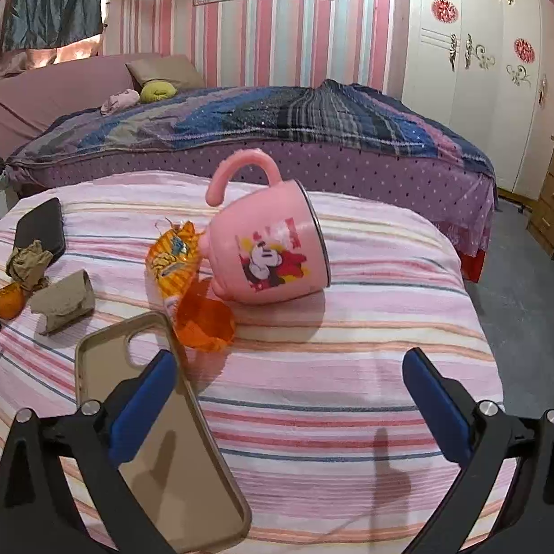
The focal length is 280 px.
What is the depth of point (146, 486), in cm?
9.2
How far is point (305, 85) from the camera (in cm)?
214.6
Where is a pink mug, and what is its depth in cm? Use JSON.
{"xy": [263, 247], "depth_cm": 15.4}
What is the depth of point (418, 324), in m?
0.17
